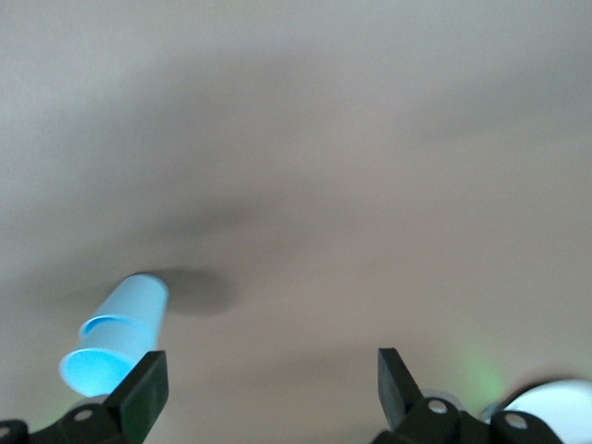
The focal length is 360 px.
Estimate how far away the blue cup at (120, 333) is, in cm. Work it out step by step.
True size ≈ 14.2 cm
Endpoints: (71, 388), (165, 285)
Size in pixels = √((165 - 71)² + (388 - 285)²) = 139 px
Depth = focal length × true size / size in pixels = 360 × 14.2 / 139 = 36.8 cm
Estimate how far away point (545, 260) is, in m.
0.416
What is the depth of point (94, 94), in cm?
33.0
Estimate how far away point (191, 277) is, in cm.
43.8
